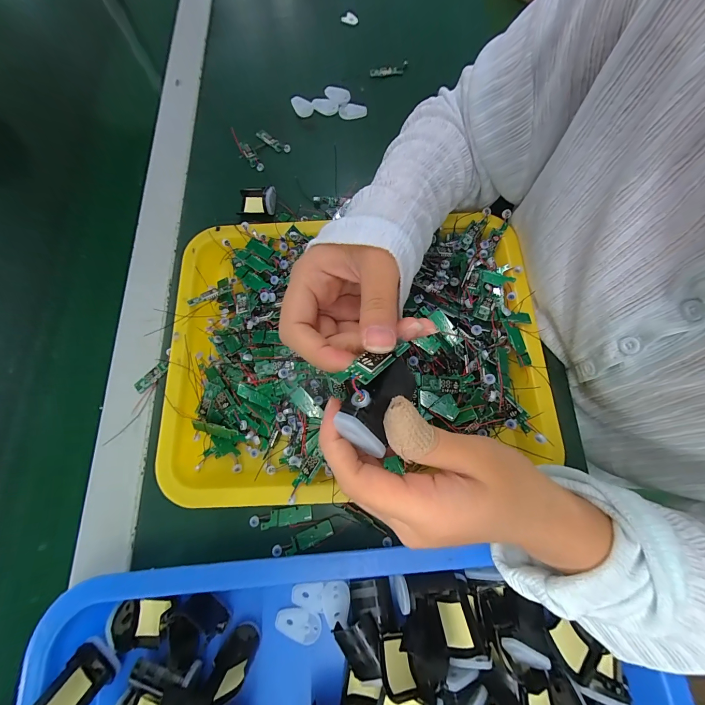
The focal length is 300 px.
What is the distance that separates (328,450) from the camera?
134mm

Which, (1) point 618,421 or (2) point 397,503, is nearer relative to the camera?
(2) point 397,503

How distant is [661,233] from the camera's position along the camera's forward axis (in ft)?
0.57

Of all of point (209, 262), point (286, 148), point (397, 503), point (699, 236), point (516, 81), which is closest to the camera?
point (397, 503)

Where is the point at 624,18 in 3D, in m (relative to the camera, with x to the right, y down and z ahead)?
(0.143, -0.176, 0.156)

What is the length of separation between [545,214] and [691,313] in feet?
0.38

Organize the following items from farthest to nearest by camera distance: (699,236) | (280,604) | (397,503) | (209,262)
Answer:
(209,262)
(280,604)
(699,236)
(397,503)

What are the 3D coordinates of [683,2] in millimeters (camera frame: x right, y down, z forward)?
(154, -163, 138)

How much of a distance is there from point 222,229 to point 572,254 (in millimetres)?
314

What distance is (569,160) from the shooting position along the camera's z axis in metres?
0.20

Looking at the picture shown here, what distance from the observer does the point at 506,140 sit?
9.06 inches

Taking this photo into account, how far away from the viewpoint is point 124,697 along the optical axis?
8.36 inches

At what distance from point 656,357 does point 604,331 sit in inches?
1.26

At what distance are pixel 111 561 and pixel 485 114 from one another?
0.47 metres

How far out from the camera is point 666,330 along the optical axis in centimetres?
17.8

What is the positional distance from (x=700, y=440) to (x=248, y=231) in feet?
1.27

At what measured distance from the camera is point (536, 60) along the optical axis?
7.47 inches

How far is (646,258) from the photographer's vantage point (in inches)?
7.20

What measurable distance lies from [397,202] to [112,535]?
1.128 ft

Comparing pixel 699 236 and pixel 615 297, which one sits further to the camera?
pixel 615 297

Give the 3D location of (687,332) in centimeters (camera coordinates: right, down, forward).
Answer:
(19.3, -1.2, 17.2)

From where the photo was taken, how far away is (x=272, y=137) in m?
0.37

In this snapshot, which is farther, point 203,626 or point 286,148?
point 286,148
